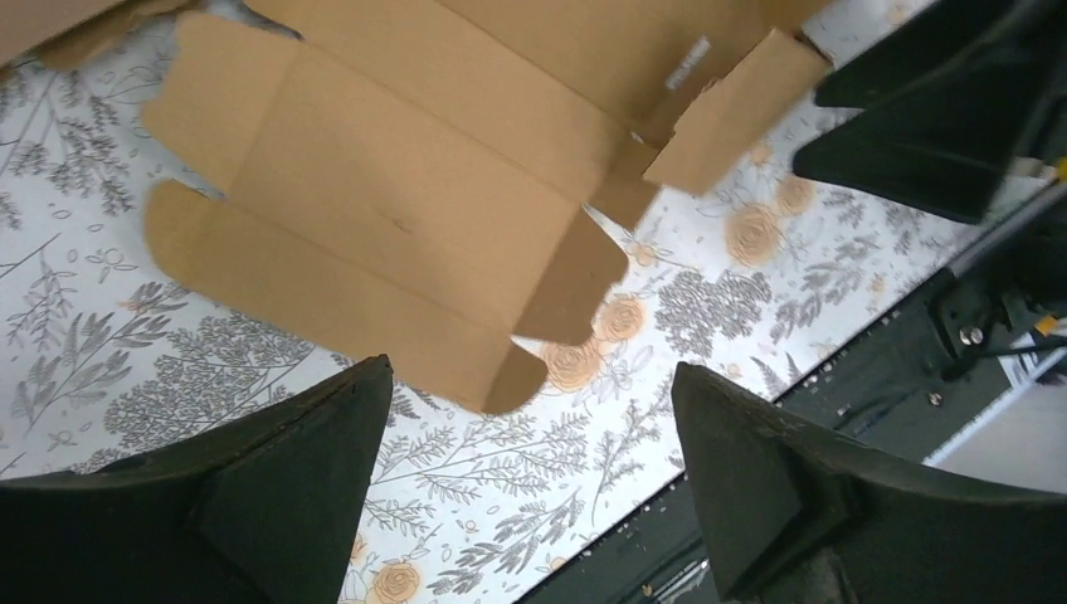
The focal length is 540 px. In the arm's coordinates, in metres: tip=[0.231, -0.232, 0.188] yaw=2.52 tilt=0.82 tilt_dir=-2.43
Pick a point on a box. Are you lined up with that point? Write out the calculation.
Box: at (409, 141)
Where the gripper would land if lowered vertically: (459, 314)
Offset right in the picture ≈ -0.028 m
Offset up in the picture ≈ 0.098 m
Picture right, in the arm's axes = (cos(yaw), sin(yaw)) = (cos(2.52), sin(2.52)) = (-0.813, 0.582)
Picture up, in the arm's axes = (-sin(yaw), cos(yaw)) = (-0.582, -0.813)
Move = offset right · picture right + offset up · picture up = -0.028 · (-0.813, 0.582) + 0.098 · (-0.582, -0.813) = (-0.034, -0.096) m
Target = tip + move = (0.231, -0.232) + (-0.034, -0.096) = (0.197, -0.328) m
Length of the move = √((-0.034)² + (-0.096)²) = 0.102 m
Lined up (within 0.02 m)? 0.102 ≥ 0.02, so no
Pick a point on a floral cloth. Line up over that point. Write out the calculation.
Floral cloth: at (771, 261)
Where the gripper would land if lowered vertically: (459, 314)
Offset right in the picture ≈ 0.209 m
Offset up in the picture ≈ 0.033 m
Picture right, in the arm's axes = (cos(yaw), sin(yaw)) = (cos(2.52), sin(2.52)) = (-0.813, 0.582)
Picture up, in the arm's axes = (-sin(yaw), cos(yaw)) = (-0.582, -0.813)
Move = offset right · picture right + offset up · picture up = 0.209 · (-0.813, 0.582) + 0.033 · (-0.582, -0.813) = (-0.189, 0.095) m
Target = tip + move = (0.231, -0.232) + (-0.189, 0.095) = (0.042, -0.137) m
Length of the move = √((-0.189)² + 0.095²) = 0.212 m
Already lined up (within 0.02 m)? 0.212 ≥ 0.02, so no
